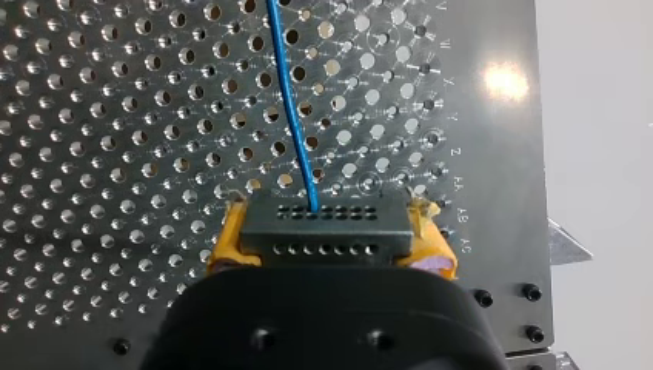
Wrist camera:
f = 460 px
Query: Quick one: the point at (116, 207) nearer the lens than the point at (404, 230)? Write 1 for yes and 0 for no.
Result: 0
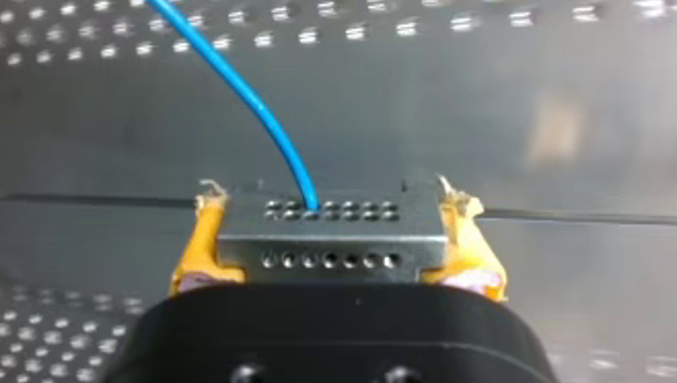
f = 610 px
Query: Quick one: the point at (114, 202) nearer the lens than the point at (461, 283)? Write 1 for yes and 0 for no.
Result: 0
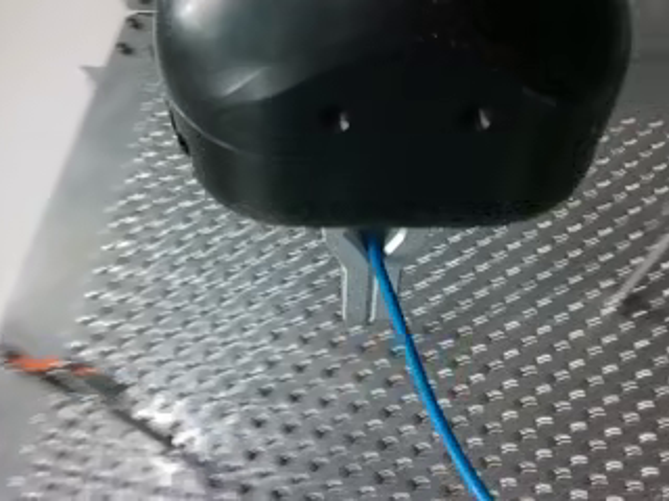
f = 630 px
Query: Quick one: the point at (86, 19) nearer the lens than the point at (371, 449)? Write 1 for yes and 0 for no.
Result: 0
